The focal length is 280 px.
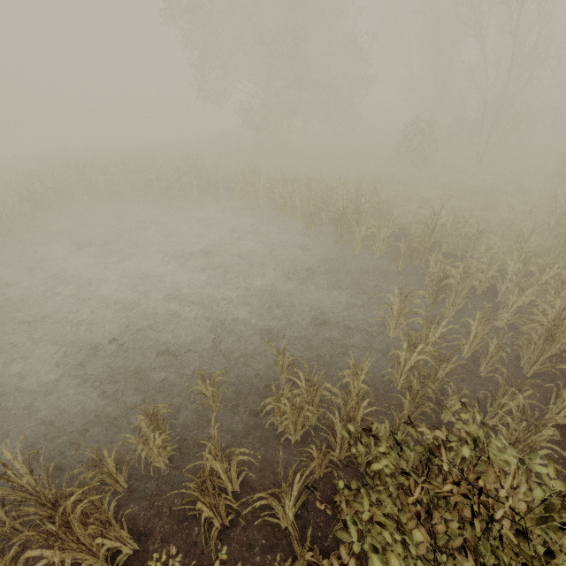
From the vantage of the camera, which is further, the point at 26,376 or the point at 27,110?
the point at 27,110

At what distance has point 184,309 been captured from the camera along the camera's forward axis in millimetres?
9070

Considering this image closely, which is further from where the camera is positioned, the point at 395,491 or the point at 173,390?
the point at 173,390

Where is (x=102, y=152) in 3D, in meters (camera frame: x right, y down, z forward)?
(-16.62, -11.98, 26.00)

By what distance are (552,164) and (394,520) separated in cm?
2527

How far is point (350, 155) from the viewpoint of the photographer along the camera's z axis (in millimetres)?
21469

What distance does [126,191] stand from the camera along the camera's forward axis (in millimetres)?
17219

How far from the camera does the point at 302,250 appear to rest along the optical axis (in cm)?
1173

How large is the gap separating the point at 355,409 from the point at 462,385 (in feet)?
11.0

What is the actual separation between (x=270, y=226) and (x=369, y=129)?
77.6 ft

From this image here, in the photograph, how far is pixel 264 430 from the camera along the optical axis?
5898 mm

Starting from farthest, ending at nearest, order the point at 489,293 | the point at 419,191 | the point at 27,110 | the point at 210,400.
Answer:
the point at 27,110
the point at 419,191
the point at 489,293
the point at 210,400

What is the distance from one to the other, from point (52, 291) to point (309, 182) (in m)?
11.6

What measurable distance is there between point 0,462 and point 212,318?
5.22 meters

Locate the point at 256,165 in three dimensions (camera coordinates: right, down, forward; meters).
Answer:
(-1.47, -6.62, 15.98)

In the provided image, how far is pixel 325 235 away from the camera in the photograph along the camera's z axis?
12680 millimetres

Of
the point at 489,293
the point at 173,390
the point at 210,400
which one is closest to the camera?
the point at 210,400

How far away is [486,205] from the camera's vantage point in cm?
1331

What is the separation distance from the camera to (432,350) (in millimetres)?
5617

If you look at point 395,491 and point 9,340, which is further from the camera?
point 9,340

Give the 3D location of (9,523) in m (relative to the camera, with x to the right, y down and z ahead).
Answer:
(-4.28, 3.75, 4.43)
